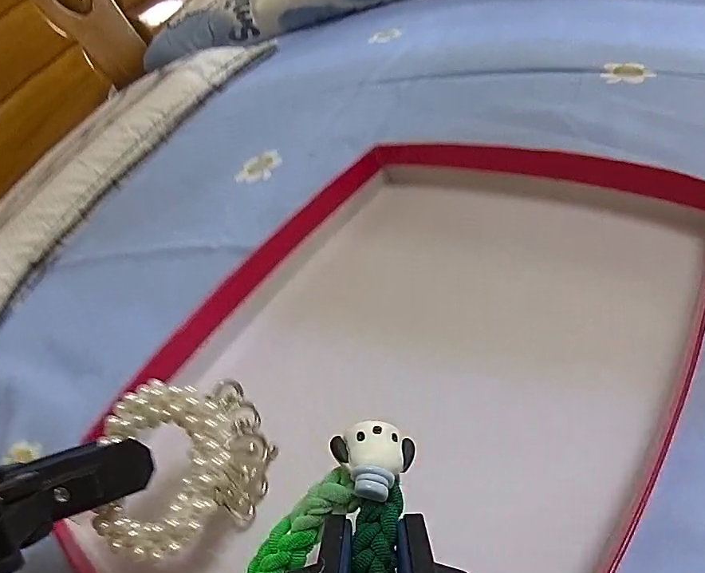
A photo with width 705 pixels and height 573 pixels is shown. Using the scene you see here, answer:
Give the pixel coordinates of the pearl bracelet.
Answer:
(197, 472)

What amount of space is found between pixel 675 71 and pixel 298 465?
0.402 meters

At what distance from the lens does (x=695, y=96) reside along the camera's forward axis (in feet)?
0.917

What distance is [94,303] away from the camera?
0.369 meters

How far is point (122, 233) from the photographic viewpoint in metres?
0.453

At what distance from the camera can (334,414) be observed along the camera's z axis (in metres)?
0.194

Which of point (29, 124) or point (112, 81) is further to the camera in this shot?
point (112, 81)

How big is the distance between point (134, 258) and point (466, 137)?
28.2cm

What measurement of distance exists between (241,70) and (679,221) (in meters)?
0.701

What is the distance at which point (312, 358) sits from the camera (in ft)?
0.734

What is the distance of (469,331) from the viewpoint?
0.202 m

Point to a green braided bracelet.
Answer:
(295, 554)

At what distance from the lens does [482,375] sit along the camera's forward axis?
0.182m

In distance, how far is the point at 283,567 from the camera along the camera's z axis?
11.7 cm

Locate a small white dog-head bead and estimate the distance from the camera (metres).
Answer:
(375,454), 0.122 metres

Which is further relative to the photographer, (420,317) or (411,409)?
(420,317)

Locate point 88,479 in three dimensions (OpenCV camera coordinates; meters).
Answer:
(-0.086, 0.057, 0.133)

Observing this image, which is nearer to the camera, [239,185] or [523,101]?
[523,101]

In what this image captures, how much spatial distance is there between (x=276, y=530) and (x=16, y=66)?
1.086 meters

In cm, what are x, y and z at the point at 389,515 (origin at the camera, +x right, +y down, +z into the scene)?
(0.9, 5.8, 11.6)
